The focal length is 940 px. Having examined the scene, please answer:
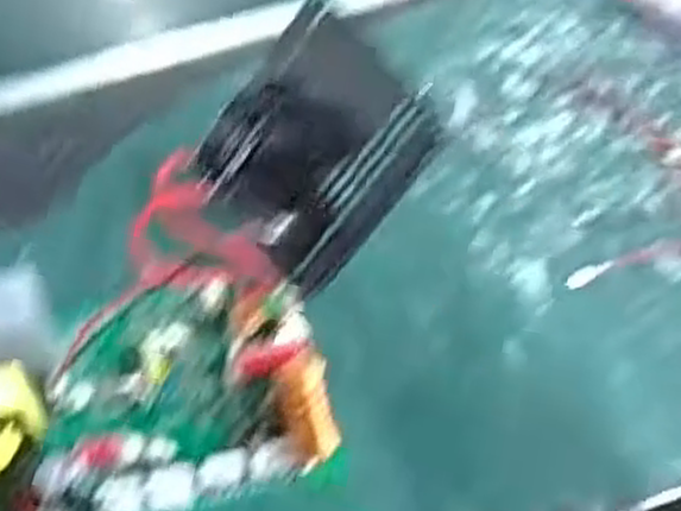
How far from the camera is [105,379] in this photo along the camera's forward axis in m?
0.376

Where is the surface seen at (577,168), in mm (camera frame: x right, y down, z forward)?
(110, -41, 451)

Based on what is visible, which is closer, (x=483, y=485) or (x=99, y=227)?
(x=483, y=485)

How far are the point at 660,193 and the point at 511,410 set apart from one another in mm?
132

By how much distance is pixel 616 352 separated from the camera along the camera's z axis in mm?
408

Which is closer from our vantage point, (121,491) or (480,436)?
(121,491)

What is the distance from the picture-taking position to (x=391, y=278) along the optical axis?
0.417m

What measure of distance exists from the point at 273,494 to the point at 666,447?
0.520ft

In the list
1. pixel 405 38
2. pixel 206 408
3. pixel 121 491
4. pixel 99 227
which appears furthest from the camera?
pixel 405 38

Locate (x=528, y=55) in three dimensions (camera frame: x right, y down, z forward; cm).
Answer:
(9.3, -10.0, 48.2)

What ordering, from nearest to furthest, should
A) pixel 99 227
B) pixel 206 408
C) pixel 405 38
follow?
1. pixel 206 408
2. pixel 99 227
3. pixel 405 38

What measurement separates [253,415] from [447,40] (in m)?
0.226

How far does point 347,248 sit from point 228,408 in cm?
8.0

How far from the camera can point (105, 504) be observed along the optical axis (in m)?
0.341

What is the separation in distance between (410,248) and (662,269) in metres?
0.110

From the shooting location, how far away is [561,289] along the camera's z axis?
16.49 inches

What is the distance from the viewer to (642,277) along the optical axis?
0.425 meters

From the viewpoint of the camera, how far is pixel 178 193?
0.385 m

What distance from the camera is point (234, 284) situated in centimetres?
39.9

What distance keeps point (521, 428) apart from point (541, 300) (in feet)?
0.195

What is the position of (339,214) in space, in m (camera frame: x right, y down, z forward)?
(-0.001, -0.017, 0.382)

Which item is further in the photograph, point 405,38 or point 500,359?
point 405,38

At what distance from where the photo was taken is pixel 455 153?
1.459 ft
